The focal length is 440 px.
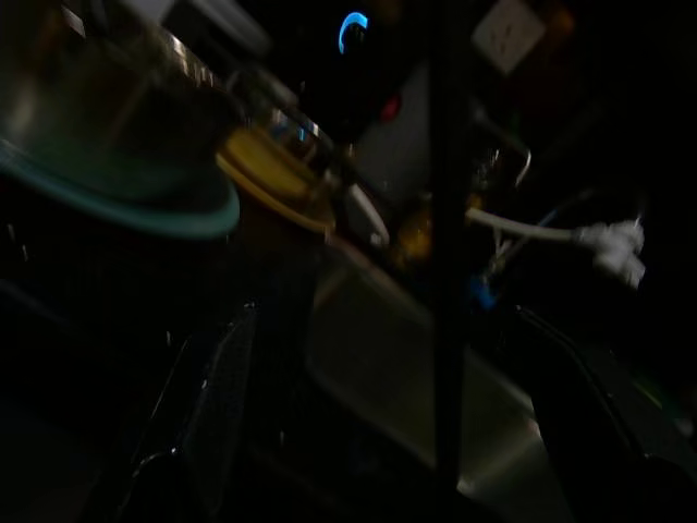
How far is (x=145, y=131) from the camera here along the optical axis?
0.21 meters

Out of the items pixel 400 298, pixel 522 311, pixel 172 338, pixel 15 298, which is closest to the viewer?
pixel 522 311

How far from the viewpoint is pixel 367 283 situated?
63.1cm

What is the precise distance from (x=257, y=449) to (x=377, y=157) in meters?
0.48

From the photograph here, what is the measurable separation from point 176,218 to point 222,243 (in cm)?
5.0

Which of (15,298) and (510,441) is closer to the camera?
(15,298)

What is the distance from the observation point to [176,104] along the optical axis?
21.1 cm

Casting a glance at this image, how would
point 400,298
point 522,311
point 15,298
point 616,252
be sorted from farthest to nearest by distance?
1. point 400,298
2. point 616,252
3. point 15,298
4. point 522,311

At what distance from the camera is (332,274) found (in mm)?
609

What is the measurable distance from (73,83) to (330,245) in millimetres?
444

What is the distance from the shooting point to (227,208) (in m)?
0.30

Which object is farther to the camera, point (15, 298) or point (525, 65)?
point (525, 65)

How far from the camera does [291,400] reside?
0.713 feet

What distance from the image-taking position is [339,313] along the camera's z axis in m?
0.63

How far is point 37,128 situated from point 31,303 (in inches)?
3.58

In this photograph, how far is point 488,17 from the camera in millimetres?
649

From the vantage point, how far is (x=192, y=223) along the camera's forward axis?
0.824ft

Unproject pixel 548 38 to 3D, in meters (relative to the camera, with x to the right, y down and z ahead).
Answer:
(0.314, -0.338, 0.686)

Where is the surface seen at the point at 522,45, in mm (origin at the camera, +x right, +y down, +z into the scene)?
(262, -314, 657)

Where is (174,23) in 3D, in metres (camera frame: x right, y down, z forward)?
(-0.179, -0.238, 0.452)

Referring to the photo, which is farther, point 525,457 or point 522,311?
point 525,457

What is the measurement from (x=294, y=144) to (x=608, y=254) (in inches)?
15.32

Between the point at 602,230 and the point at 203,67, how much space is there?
46.6cm
